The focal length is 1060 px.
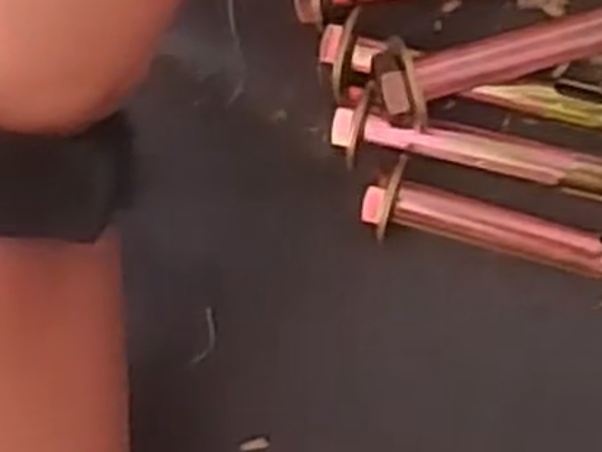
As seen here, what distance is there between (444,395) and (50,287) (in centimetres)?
11.8

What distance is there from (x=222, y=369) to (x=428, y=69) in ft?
0.33

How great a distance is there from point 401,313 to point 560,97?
73 millimetres

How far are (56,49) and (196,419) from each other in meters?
0.13

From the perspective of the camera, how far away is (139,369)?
29.8 cm

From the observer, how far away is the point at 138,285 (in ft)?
0.97

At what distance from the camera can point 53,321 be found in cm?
23.5

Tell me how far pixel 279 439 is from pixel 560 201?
0.336ft

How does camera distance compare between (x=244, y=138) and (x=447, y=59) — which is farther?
(x=244, y=138)

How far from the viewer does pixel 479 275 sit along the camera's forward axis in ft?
0.95

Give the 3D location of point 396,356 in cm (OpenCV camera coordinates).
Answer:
(2.7, 3.7, 29.5)

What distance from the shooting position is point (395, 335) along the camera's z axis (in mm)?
295

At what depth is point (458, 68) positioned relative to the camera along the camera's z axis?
27.5cm

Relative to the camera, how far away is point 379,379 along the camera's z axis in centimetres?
29.6

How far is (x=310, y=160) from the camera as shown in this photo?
30.1 centimetres

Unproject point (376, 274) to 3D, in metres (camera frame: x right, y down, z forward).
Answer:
(0.021, 0.014, 0.296)

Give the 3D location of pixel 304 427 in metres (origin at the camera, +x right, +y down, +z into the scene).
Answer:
(0.001, 0.057, 0.298)

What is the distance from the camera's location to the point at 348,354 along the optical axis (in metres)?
0.30

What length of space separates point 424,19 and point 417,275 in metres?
0.07
